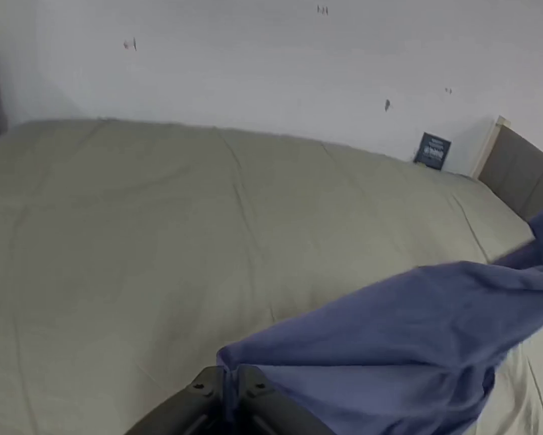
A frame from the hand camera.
What depth does the camera see the spot at pixel (185, 34) at? Measure in centimeters. 83.2 cm or so.
How far away from the viewer does the spot at pixel (451, 71) sit? Measure in centimeters. 97.7 cm.
Say how much deeper the spot at pixel (116, 149) sits than the spot at pixel (309, 251). Measure in centimeters. Close to 17.7 cm.
